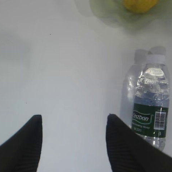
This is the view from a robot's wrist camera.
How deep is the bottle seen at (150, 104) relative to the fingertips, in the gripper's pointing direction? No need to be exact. 18 cm
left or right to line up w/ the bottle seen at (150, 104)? right
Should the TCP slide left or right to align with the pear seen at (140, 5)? right
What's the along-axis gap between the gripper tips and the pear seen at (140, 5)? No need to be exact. 25 cm
